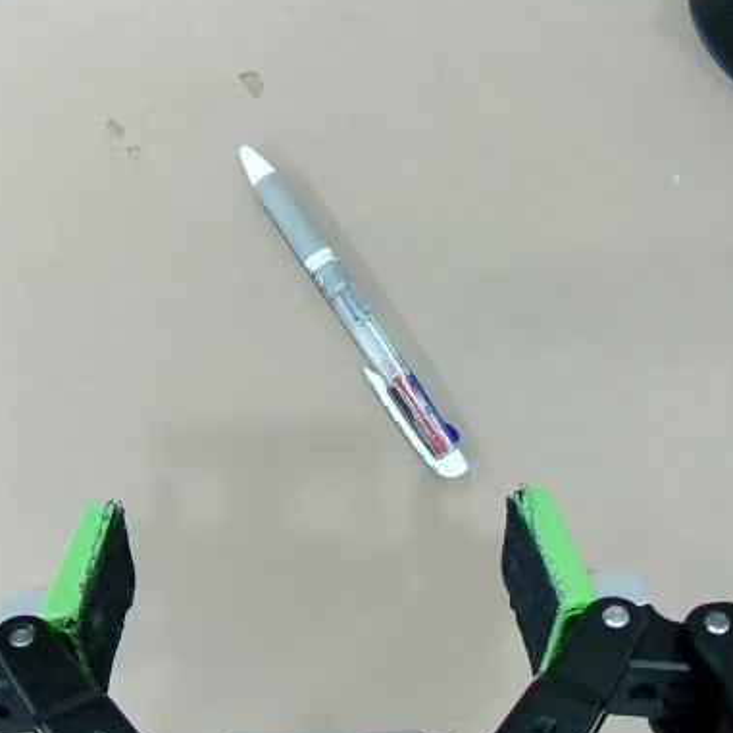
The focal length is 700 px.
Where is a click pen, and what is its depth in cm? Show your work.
Position in the image: (351, 310)
Endpoints: (238, 153), (459, 475)
Span in the image = √((459 − 238)² + (475 − 153)²) = 391 px
Actual span ≈ 14.0 cm
Depth = focal length × actual span / span in the image = 700 × 14.0 / 391 = 25.1 cm
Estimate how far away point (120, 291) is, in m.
0.259
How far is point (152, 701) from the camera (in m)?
0.240
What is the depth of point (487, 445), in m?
0.235
